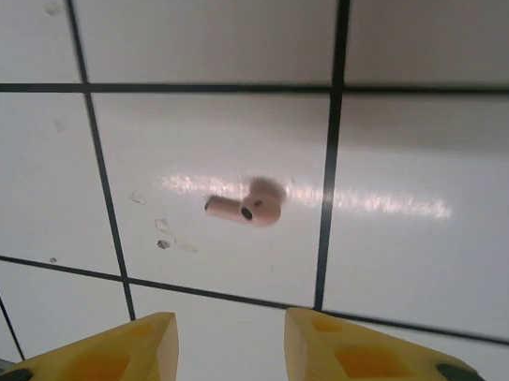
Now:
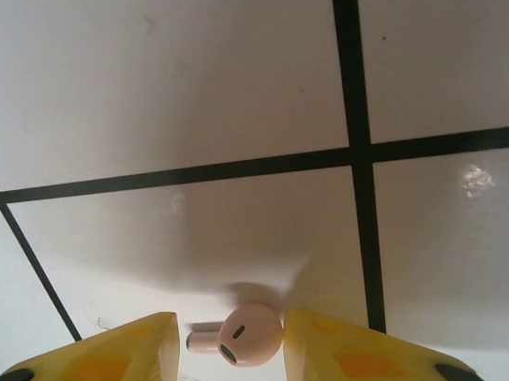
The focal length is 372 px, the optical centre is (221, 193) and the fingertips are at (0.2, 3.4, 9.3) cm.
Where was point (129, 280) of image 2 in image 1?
[168, 162]
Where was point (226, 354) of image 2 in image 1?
[244, 214]
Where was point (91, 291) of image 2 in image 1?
[134, 168]
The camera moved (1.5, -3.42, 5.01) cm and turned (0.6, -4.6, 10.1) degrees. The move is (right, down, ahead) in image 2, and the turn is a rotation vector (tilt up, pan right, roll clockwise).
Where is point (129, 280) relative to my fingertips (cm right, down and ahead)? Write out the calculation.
Match in image 1: (168, 162)
Lens distortion: small
Corrected for the turn = (168, 162) rotated by (-0.6, 4.6, -10.1) degrees = (194, 173)
Disparity in y = 173 − 280 = -107 px
Pixels from centre = 173 − 193 = -20 px
Depth = (focal length × move down − pixels from centre × move ahead) / disparity = (372 × (-3.42) − (-20) × 5.01) / (-107) = (-1272.24 − (-100.2)) / (-107) = -1172.04 / (-107) = 11.0 cm
Right of the camera = (x − centre x) × depth / focal length = (129 − 221) × 11.0 / 372 = -2.7 cm
Down from the camera = (y − centre y) × depth / focal length = (280 − 193) × 11.0 / 372 = 2.6 cm
From the fingertips = (right, down, depth) − fingertips = (-2.7, 2.6, 11.0) − (0.2, 3.4, 9.3) = (-2.9, -0.8, 1.7) cm
Is that point where the fingertips would close? no
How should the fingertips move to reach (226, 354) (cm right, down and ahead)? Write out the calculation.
Match in image 1: (244, 214)
Lens distortion: small
Corrected for the turn = (244, 214) rotated by (-0.6, 4.6, -10.1) degrees = (278, 211)
Disparity in y = 211 − 354 = -143 px
Pixels from centre = 211 − 193 = 18 px
Depth = (focal length × move down − pixels from centre × move ahead) / disparity = (372 × (-3.42) − 18 × 5.01) / (-143) = (-1272.24 − 90.18) / (-143) = -1362.42 / (-143) = 9.5 cm
Right of the camera = (x − centre x) × depth / focal length = (226 − 221) × 9.5 / 372 = 0.1 cm
Down from the camera = (y − centre y) × depth / focal length = (354 − 193) × 9.5 / 372 = 4.1 cm
From the fingertips = (right, down, depth) − fingertips = (0.1, 4.1, 9.5) − (0.2, 3.4, 9.3) = (-0.1, 0.7, 0.2) cm
Is that point where the fingertips would close? yes
